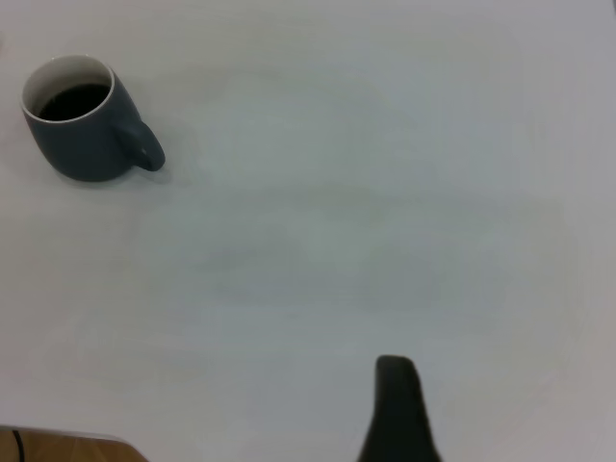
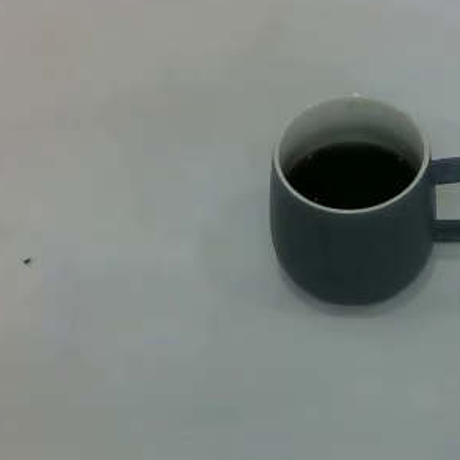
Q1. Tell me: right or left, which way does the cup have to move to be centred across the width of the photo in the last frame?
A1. left

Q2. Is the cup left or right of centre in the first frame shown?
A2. left

